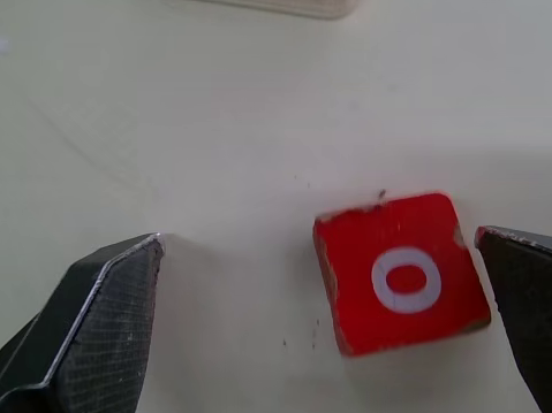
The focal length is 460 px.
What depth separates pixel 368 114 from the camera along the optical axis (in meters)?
0.122

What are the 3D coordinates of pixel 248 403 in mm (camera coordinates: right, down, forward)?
(-6, 43, 98)

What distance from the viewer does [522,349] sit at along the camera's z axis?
0.081m

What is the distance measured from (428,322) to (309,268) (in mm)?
30

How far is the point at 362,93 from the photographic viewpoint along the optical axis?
0.407ft

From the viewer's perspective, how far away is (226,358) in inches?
3.98

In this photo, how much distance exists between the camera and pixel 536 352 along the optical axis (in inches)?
3.02

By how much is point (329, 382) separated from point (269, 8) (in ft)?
0.338

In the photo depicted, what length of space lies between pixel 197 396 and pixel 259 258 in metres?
0.034

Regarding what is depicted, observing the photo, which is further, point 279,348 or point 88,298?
point 279,348

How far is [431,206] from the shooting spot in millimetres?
102

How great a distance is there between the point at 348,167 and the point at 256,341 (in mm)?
49

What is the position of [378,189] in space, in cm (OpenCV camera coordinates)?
(2.6, -0.4, 11.6)

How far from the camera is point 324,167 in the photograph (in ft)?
0.385

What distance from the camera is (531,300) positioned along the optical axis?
0.257 feet

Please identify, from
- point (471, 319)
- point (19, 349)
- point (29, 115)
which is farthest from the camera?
point (29, 115)

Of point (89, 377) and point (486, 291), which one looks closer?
point (89, 377)

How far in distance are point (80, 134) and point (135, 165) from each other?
0.019m

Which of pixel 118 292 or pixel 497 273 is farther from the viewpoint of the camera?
pixel 497 273

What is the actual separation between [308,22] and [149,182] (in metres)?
0.064

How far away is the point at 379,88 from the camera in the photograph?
0.125 metres

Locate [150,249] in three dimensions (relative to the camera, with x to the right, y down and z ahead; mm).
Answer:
(-26, 9, 93)

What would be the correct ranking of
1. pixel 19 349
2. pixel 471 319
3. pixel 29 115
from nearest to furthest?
pixel 19 349 < pixel 471 319 < pixel 29 115
